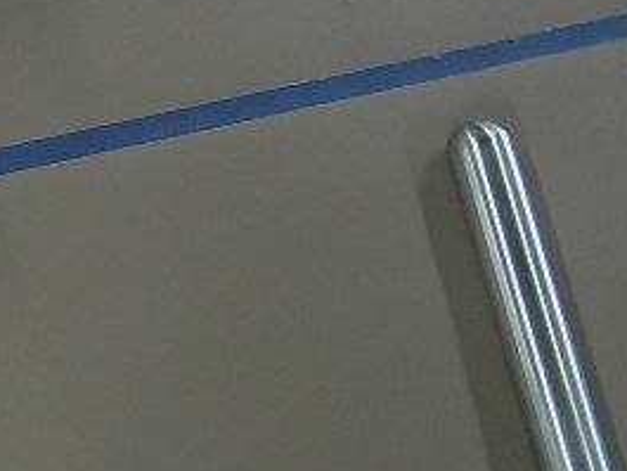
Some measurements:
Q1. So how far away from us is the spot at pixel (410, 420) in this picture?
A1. around 41.4cm

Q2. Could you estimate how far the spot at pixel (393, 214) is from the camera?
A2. around 42.2cm

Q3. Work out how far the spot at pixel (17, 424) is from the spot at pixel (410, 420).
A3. around 14.2cm

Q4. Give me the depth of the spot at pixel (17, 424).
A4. around 37.6cm

